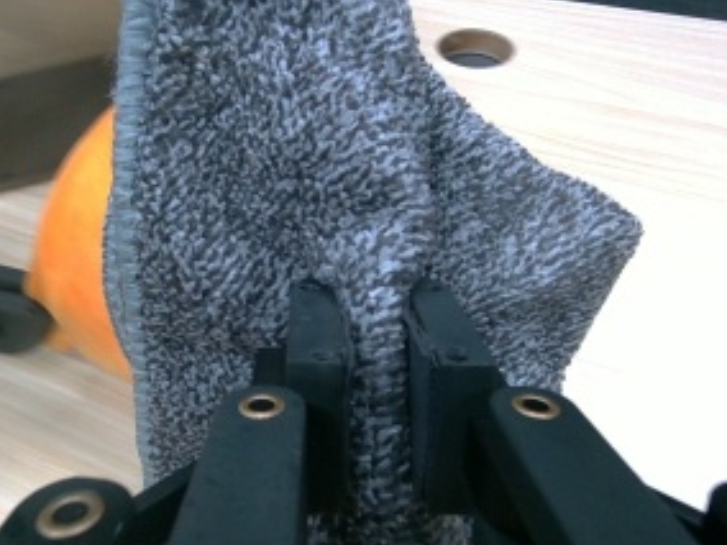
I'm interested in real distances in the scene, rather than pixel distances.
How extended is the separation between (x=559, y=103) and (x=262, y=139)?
285 mm

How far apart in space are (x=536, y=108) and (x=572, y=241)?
0.239 meters

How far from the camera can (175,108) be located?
0.295 feet

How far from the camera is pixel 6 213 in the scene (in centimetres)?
27.8

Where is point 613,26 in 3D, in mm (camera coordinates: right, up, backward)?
(168, 166, -392)

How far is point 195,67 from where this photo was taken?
0.090 meters

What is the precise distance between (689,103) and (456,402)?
33.2cm

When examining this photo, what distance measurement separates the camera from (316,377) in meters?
0.076

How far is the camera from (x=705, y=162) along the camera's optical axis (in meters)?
0.303

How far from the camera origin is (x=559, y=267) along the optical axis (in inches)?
4.65

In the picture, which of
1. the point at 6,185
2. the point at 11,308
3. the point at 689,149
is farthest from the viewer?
the point at 689,149

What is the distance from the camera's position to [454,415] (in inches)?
3.05

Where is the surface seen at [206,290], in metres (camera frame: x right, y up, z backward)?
(-0.028, -0.003, -0.095)

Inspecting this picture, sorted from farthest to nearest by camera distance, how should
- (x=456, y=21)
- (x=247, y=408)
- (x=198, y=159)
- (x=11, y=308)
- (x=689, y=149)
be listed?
(x=456, y=21), (x=689, y=149), (x=11, y=308), (x=198, y=159), (x=247, y=408)

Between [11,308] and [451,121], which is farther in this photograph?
[11,308]

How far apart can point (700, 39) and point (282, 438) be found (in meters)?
0.426

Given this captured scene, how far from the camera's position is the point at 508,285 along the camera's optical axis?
0.119 metres

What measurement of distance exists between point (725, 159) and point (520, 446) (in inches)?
11.99

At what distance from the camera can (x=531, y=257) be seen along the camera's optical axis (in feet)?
0.391

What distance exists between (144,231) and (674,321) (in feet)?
0.735

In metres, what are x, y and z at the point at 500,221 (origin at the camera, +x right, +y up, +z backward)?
(0.029, 0.011, -0.122)

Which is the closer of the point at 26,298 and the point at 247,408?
the point at 247,408
